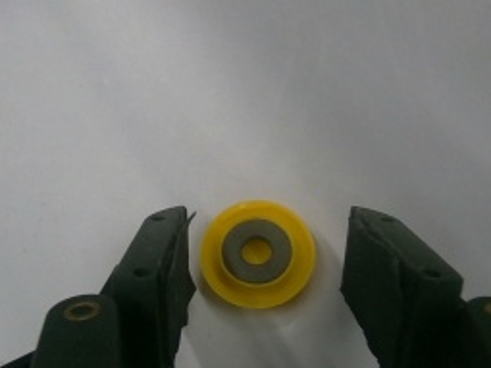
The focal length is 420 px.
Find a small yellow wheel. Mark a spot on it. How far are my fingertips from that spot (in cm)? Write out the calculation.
Where the fingertips would meet: pixel (267, 263), depth: about 11.2 cm
Small yellow wheel: pixel (258, 253), depth: about 11.4 cm
Ahead = object depth - fingertip depth = 11.4 - 11.2 = 0.2 cm
Right of the fingertips: about -0.2 cm
Down from the fingertips: about -0.3 cm
Total distance = sqrt(ahead^2 + right^2 + down^2) = sqrt(0.2^2 + (-0.2)^2 + (-0.3)^2) = 0.4 cm
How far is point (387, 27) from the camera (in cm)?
13.9
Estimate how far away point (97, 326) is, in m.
0.07
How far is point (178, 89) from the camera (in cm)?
13.8
